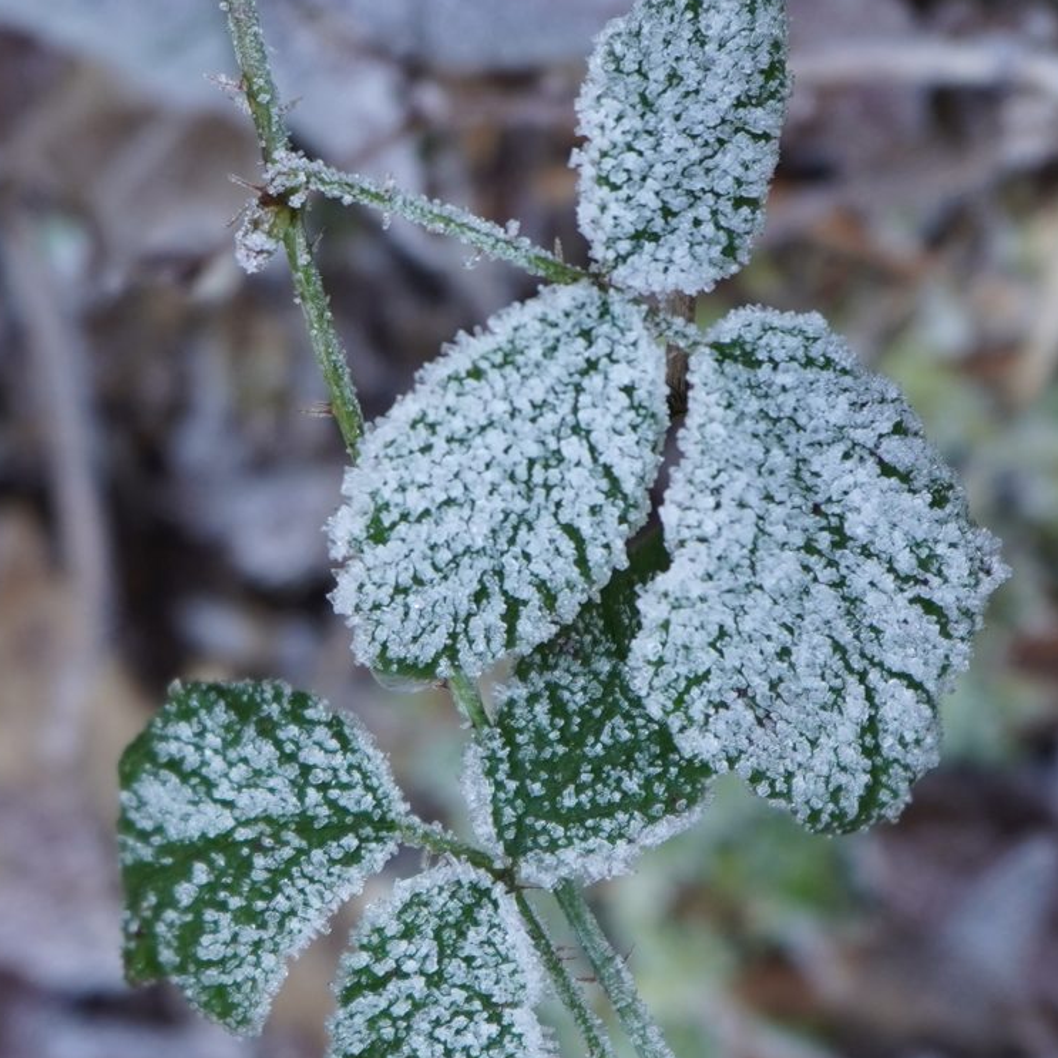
The green stem located at <423, 214> is at a depth of 18.1 cm.
The surface at <1055, 306> is at a depth of 29.7 cm.
The surface at <215, 467> is at a depth of 33.8 cm.
The surface at <255, 632> is at a depth of 34.0 cm.
The surface at <894, 529> is at a depth of 18.0 cm.
